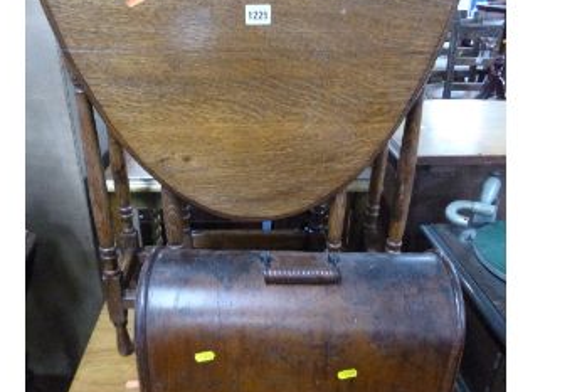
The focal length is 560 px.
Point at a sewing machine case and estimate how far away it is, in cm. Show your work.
Pixel: (296, 357)
Opposite edges: (138, 357), (458, 357)
Size in pixels = 458 - 138 = 320 px
Real size ≈ 47.0 cm
Depth = focal length * real size / size in pixels = 560 * 47.0 / 320 = 82.2 cm
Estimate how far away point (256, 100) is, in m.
0.798
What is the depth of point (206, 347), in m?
0.806
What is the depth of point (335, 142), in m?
0.831
